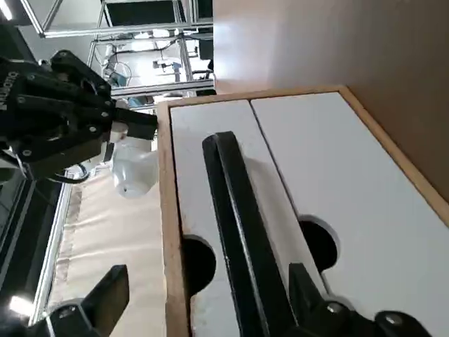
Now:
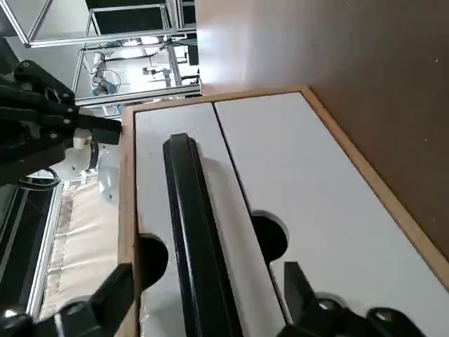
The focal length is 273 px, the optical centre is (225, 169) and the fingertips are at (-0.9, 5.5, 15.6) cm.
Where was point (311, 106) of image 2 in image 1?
[351, 107]
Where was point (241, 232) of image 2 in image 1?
[290, 236]
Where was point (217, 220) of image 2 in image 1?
[266, 223]
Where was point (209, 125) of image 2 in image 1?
[247, 123]
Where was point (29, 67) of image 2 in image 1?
[67, 57]
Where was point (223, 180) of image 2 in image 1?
[267, 181]
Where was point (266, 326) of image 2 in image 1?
out of view
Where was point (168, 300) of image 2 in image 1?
[219, 308]
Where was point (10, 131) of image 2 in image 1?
[48, 123]
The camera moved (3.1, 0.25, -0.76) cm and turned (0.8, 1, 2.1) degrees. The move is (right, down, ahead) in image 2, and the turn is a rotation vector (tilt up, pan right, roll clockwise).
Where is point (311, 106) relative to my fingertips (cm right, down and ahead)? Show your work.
Match in image 1: (351, 107)
Lens distortion: small
With the camera's turn undone = (351, 107) rotated by (-0.8, -1, -2.1) degrees = (343, 107)
Shift in x = 343 - 311 = 32 px
Pixels from centre = 343 - 225 = 118 px
Depth = (focal length × move right - pixels from centre × move ahead) / shift = (273 × 3.1 - 118 × (-0.76)) / 32 = (846.3 - (-89.68)) / 32 = 935.98 / 32 = 29.2 cm
Right of the camera = (x - centre x) × depth / focal length = (311 - 225) × 29.2 / 273 = 9.2 cm
Down from the camera = (y - centre y) × depth / focal length = (106 - 169) × 29.2 / 273 = -6.7 cm
Offset = (right, down, depth) - fingertips = (9.2, -6.7, 29.2) - (-0.9, 5.5, 15.6) = (10.1, -12.2, 13.6) cm
Between the fingers? no
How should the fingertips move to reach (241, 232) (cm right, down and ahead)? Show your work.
Match in image 1: (290, 236)
Lens distortion: small
With the camera's turn undone = (290, 236) rotated by (-0.8, -1, -2.1) degrees = (288, 237)
Shift in x = 288 - 241 = 47 px
Pixels from centre = 288 - 225 = 63 px
Depth = (focal length × move right - pixels from centre × move ahead) / shift = (273 × 3.1 - 63 × (-0.76)) / 47 = (846.3 - (-47.88)) / 47 = 894.18 / 47 = 19.0 cm
Right of the camera = (x - centre x) × depth / focal length = (241 - 225) × 19.0 / 273 = 1.1 cm
Down from the camera = (y - centre y) × depth / focal length = (232 - 169) × 19.0 / 273 = 4.4 cm
Offset = (right, down, depth) - fingertips = (1.1, 4.4, 19.0) - (-0.9, 5.5, 15.6) = (2.0, -1.1, 3.4) cm
Between the fingers? no
